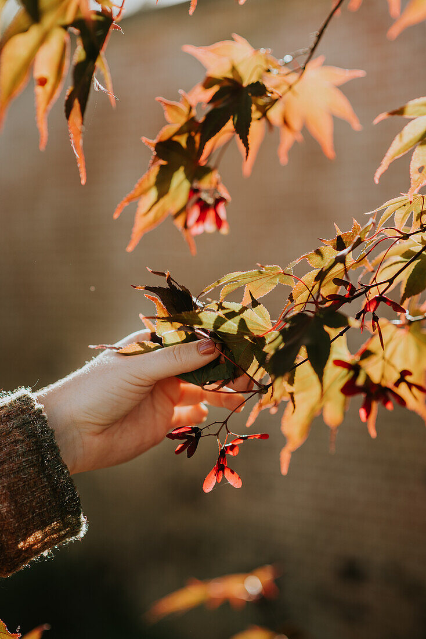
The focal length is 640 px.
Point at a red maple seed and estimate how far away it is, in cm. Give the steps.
Location: (223, 463)
Opposite edges: (205, 492), (256, 433)
Size in the image = √((256 − 205)² + (492 − 433)²) = 78 px
True size ≈ 4.6 cm
Depth = focal length × true size / size in the image = 640 × 4.6 / 78 = 37.7 cm
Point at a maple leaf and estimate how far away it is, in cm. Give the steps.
Location: (84, 77)
Opposite edges: (82, 183), (96, 12)
Size in the image = √((96 − 82)² + (183 − 12)²) = 172 px
True size ≈ 8.6 cm
Depth = focal length × true size / size in the image = 640 × 8.6 / 172 = 32.0 cm
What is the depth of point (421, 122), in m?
0.37
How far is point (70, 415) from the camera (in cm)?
51.8
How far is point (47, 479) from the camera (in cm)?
46.6
